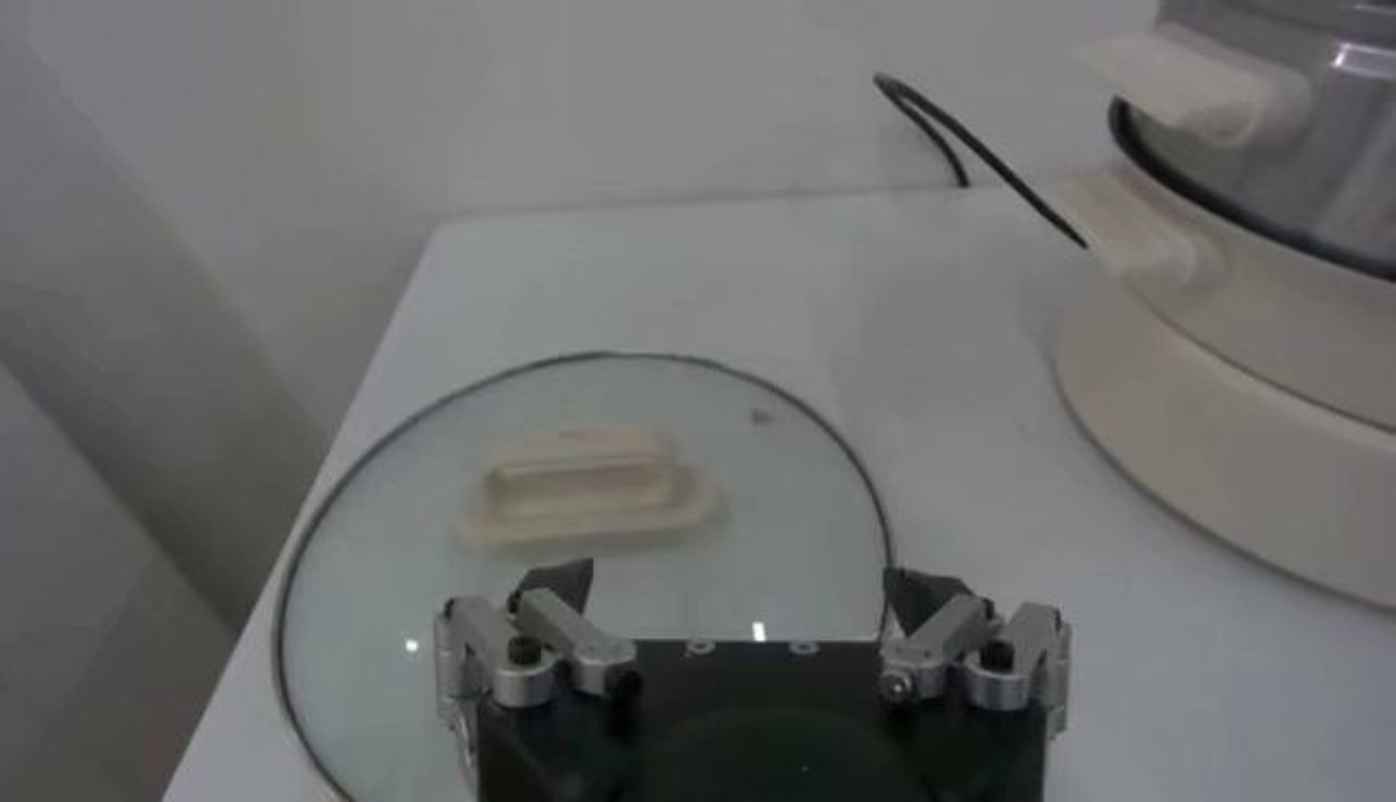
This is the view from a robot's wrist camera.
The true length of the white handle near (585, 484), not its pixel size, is 10.0 cm.
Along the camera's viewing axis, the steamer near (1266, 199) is 26.5 cm out.
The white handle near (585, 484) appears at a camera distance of 30.8 cm.
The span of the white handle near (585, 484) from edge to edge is 4.5 cm.
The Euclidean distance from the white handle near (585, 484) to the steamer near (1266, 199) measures 28.6 cm.
